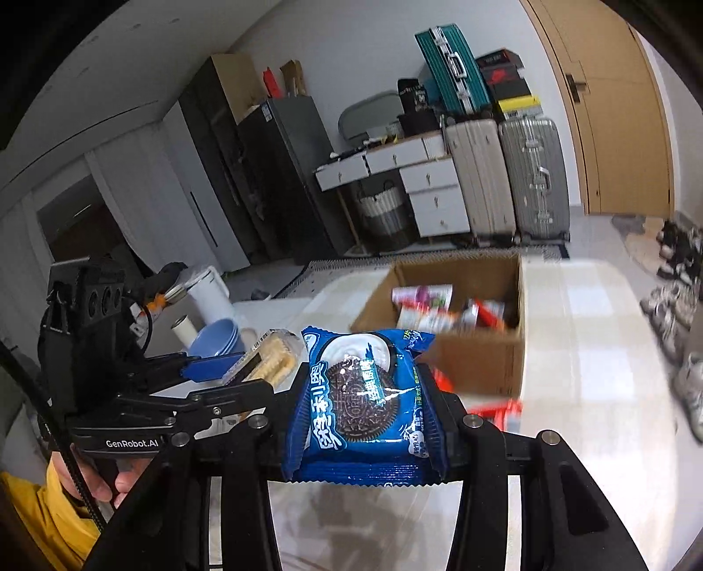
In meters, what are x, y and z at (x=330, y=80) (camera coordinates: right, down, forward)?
(-0.273, -1.825, 1.624)

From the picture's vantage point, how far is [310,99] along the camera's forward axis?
1756mm

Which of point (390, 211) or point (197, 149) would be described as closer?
point (390, 211)

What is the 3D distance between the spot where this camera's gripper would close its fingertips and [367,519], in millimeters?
190

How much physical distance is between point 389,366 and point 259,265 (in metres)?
3.048

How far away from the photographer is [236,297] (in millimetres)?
2363

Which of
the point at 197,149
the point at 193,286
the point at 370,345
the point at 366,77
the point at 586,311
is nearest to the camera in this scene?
the point at 370,345

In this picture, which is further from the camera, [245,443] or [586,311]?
[586,311]

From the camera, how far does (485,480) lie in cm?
5.1

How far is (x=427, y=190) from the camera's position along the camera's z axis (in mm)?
1540

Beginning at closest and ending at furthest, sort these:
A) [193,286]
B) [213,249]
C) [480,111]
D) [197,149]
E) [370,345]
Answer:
[370,345]
[193,286]
[480,111]
[197,149]
[213,249]

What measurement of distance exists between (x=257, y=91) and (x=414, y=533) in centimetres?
285.7

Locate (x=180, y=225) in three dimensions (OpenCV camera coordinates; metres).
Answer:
(-2.308, -0.984, 2.710)

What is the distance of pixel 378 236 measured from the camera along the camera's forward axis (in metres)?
1.913

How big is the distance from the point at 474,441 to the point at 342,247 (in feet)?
7.098

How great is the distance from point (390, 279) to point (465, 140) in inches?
51.46

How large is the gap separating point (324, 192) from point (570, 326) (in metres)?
1.981

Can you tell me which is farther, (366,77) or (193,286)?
(366,77)

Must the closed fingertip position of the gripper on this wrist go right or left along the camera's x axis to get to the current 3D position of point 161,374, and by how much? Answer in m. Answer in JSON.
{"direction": "left", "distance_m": 0.172}

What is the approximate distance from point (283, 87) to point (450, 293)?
2.465m

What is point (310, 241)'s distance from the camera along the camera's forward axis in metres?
2.193

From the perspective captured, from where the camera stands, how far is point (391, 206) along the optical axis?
1750mm

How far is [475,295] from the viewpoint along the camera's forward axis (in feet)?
1.229

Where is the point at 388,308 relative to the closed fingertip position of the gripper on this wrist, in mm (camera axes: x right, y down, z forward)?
(33, -30, 254)

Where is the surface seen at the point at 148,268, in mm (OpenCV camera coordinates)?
(-2549, -422, 2410)

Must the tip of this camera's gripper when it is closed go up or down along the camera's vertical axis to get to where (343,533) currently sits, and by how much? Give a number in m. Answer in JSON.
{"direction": "down", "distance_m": 0.189}

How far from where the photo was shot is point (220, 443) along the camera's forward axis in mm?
68
